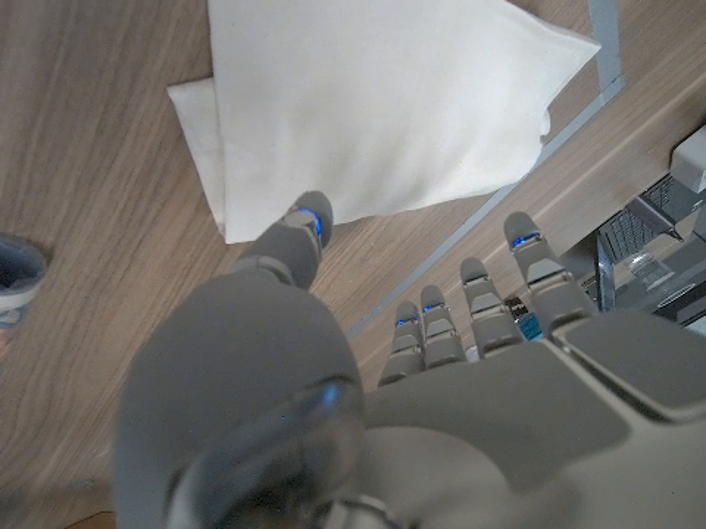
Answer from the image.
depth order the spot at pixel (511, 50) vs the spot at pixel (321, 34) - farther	spot at pixel (511, 50)
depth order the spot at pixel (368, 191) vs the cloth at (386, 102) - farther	spot at pixel (368, 191)
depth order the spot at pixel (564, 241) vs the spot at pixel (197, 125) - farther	spot at pixel (564, 241)
